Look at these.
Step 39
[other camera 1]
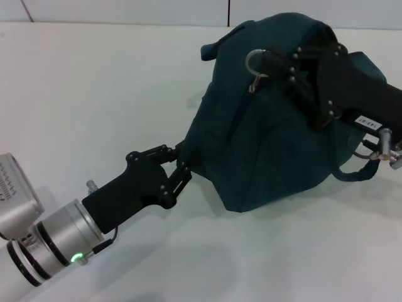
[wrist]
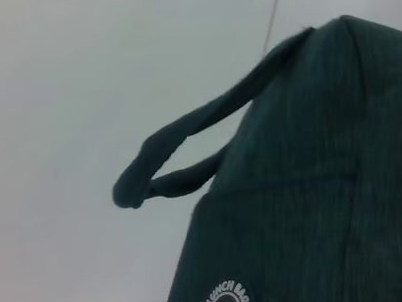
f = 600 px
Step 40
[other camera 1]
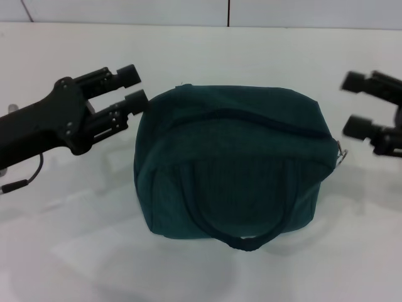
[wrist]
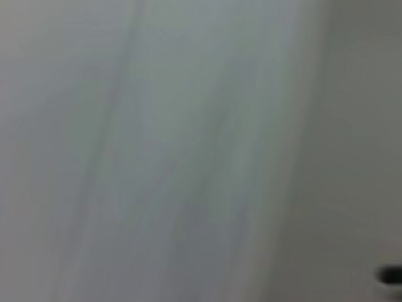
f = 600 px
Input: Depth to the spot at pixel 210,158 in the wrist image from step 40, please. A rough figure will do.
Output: Around 106 cm
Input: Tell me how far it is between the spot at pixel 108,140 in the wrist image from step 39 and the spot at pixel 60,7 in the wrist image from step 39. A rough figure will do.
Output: Around 13 cm
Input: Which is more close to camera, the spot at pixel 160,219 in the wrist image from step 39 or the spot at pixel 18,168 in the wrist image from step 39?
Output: The spot at pixel 18,168 in the wrist image from step 39
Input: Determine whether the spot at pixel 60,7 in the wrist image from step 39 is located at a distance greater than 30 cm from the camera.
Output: Yes
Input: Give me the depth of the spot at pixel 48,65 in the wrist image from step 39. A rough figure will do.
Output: Around 49 cm
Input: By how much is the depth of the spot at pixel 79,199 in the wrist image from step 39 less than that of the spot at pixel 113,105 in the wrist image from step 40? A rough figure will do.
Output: 18 cm
